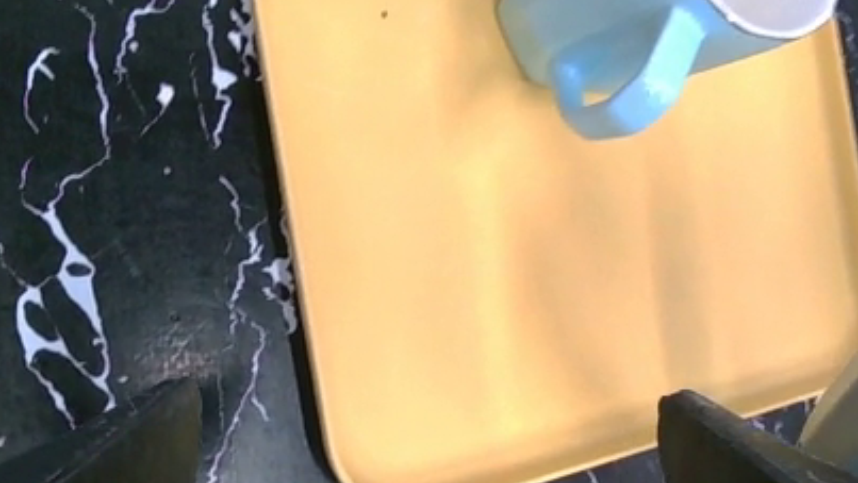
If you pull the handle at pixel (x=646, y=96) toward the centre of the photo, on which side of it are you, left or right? left
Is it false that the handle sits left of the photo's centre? yes
